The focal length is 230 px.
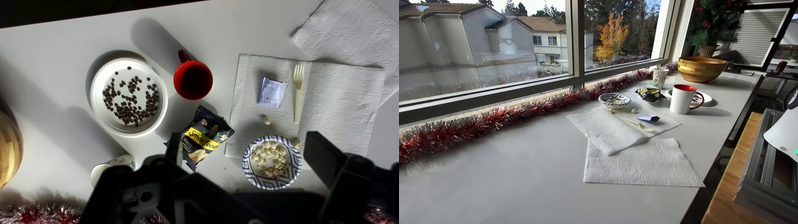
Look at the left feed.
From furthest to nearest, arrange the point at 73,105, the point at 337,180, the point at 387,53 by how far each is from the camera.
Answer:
the point at 73,105, the point at 387,53, the point at 337,180

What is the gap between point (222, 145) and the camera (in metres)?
0.628

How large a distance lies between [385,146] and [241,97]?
0.381 metres

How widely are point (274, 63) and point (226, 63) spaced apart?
4.80 inches

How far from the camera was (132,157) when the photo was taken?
0.656m

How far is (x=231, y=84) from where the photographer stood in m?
0.599

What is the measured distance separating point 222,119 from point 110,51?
0.359 meters

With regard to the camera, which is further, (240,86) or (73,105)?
(73,105)

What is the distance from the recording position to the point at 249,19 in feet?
1.866

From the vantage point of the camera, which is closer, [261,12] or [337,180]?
[337,180]

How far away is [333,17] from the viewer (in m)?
0.547

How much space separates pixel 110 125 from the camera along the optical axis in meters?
0.640

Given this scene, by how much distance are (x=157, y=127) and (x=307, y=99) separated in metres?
0.404

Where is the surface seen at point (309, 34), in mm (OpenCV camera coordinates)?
(264, -192, 559)

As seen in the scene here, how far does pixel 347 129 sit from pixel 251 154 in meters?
0.249

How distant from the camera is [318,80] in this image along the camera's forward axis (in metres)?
0.572

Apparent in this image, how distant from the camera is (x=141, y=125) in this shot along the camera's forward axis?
64.2 cm

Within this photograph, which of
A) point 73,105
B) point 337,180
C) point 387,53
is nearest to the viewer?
point 337,180

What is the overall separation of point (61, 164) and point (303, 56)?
2.488 feet

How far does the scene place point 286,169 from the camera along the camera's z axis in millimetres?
604

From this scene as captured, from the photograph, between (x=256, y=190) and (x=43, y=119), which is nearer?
(x=256, y=190)

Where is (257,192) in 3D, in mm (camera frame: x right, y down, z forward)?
(153, 218, 629)

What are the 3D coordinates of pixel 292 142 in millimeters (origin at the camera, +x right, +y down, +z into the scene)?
(242, 77, 603)
